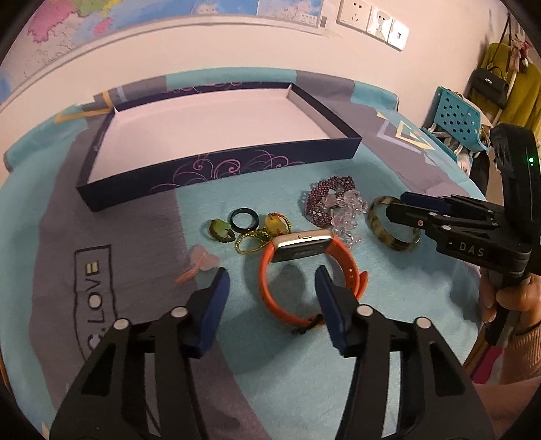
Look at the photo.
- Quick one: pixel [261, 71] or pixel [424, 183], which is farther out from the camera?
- pixel [261, 71]
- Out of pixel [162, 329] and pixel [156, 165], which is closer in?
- pixel [162, 329]
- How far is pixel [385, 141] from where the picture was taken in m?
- 0.292 meters
